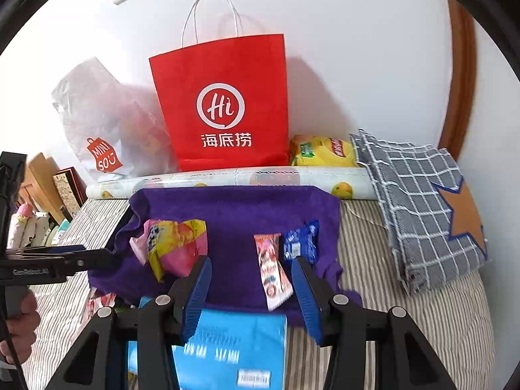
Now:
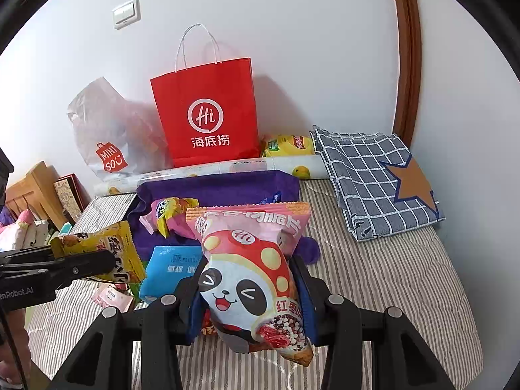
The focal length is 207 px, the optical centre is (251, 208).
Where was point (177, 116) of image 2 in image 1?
[183, 105]
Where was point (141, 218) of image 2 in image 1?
[132, 241]
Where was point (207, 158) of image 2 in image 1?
[221, 161]
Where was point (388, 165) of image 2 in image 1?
[440, 189]
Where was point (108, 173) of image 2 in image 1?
[102, 173]
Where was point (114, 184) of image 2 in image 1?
[107, 188]
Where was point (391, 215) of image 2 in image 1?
[445, 260]
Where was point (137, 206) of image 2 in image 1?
[128, 222]
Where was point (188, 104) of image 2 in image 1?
[198, 90]
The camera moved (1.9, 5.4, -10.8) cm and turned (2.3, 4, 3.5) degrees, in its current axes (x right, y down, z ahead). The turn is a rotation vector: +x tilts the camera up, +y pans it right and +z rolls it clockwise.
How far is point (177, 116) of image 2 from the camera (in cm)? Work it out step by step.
In image 1: (183, 105)
Lens distortion: too large to triangulate
Estimated depth ≈ 42.1 cm
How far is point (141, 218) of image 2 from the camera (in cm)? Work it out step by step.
In image 1: (132, 241)
Lens distortion: too large to triangulate
Estimated depth ≈ 37.4 cm
